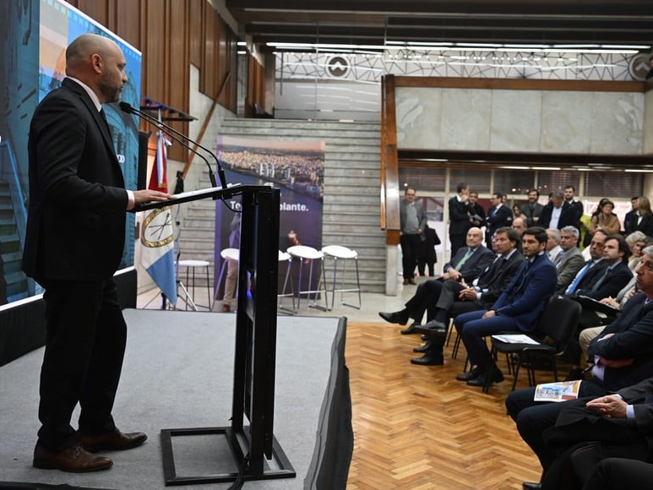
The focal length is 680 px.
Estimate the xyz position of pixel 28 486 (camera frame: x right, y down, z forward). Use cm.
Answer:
(-93, 75, 215)

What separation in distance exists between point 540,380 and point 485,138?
8.11 m

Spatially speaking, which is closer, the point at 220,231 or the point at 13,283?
the point at 13,283

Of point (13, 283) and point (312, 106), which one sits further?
point (312, 106)

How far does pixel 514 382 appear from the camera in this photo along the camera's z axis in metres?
4.90

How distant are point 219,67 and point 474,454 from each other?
10.5m

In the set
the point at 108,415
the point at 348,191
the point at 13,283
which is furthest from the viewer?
the point at 348,191

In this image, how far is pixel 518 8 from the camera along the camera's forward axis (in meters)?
13.3

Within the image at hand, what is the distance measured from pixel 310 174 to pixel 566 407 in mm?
5253

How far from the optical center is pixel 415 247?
11.2 metres

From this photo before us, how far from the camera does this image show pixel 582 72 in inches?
508

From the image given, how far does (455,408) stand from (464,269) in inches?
104

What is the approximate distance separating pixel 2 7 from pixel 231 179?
4238mm

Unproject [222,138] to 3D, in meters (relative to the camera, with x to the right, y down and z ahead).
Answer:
(-1.19, -1.21, 7.79)

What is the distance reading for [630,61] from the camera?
12987 millimetres

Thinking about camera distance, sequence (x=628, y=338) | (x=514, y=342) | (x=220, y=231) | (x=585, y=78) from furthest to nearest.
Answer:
(x=585, y=78) > (x=220, y=231) > (x=514, y=342) > (x=628, y=338)

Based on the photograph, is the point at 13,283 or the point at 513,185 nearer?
the point at 13,283

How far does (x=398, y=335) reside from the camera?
706cm

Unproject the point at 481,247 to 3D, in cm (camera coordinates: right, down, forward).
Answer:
(162, 2, 710)

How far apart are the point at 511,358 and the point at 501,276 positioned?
72cm

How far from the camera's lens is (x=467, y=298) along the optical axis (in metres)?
6.19

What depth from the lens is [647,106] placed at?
12447mm

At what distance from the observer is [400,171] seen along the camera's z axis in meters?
15.0
